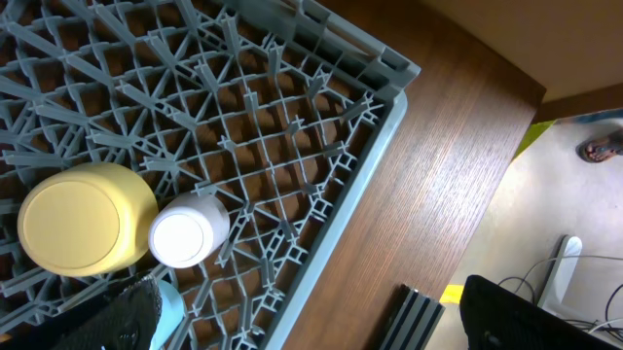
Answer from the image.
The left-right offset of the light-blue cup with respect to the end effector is 14.7 cm left.
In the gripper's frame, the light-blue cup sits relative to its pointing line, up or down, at 20.5 cm down.
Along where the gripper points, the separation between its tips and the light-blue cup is 16.9 cm.
